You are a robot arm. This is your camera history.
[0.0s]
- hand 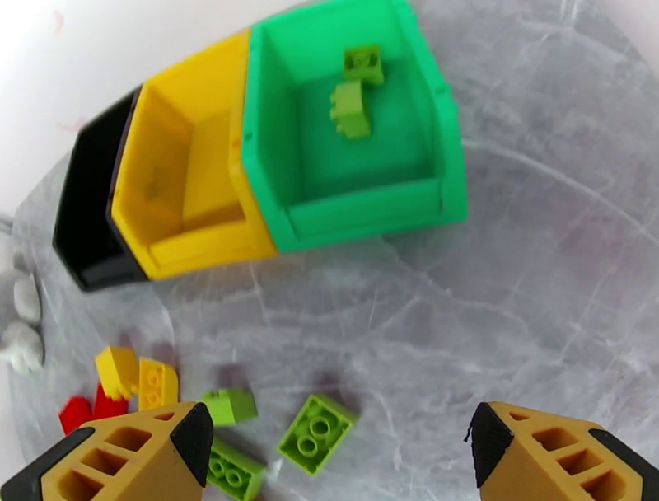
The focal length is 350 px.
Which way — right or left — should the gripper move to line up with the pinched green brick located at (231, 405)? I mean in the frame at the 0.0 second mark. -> Left
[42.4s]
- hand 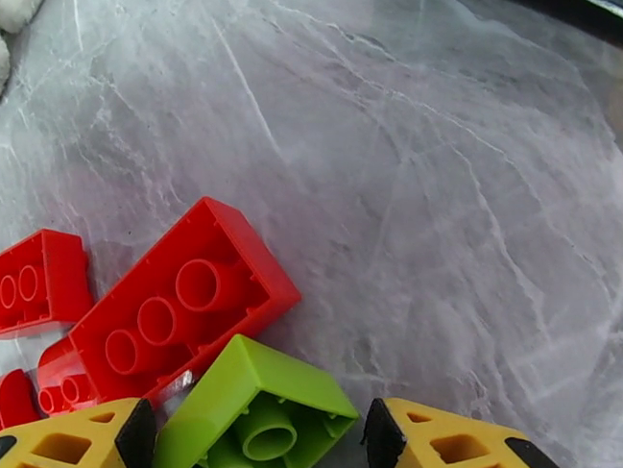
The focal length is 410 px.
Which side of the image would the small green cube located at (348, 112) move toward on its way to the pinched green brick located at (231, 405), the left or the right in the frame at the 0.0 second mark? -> Left
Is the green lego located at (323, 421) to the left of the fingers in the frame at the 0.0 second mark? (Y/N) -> Y
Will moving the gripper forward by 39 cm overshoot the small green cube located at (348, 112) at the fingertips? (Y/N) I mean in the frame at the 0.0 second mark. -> Y
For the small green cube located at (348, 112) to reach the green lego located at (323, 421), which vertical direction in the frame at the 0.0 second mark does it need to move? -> Down
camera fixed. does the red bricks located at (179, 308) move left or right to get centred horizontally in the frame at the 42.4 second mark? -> Right
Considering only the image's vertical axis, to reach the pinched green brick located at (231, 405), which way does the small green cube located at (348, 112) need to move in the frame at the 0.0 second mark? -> Down
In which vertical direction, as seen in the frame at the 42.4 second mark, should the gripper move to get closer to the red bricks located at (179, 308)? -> Up
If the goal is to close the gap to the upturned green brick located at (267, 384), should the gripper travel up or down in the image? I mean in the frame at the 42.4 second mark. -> Up
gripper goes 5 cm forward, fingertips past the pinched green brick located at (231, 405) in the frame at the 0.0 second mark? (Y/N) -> N
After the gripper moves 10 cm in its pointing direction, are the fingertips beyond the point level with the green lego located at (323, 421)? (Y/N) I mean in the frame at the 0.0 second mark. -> Y
